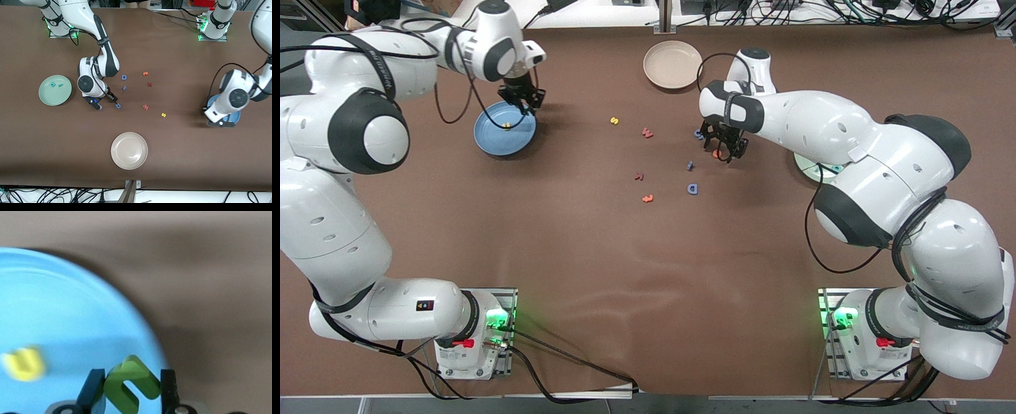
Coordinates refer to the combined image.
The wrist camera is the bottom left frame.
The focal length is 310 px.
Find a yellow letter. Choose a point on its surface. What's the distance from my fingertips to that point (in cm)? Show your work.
Where the fingertips would meet: at (131, 386), depth ≈ 16.4 cm
Yellow letter: at (24, 362), depth ≈ 21.6 cm
Forward = object depth - fingertip depth = 21.6 - 16.4 = 5.2 cm
Right of the fingertips ≈ -7.8 cm
Down from the fingertips ≈ 0.3 cm
Straight-line distance = √(forward² + right² + down²) = √(5.2² + (-7.8)² + 0.3²) = 9.4 cm
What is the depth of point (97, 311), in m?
0.20
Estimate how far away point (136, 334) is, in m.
0.20
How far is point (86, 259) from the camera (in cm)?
20.4
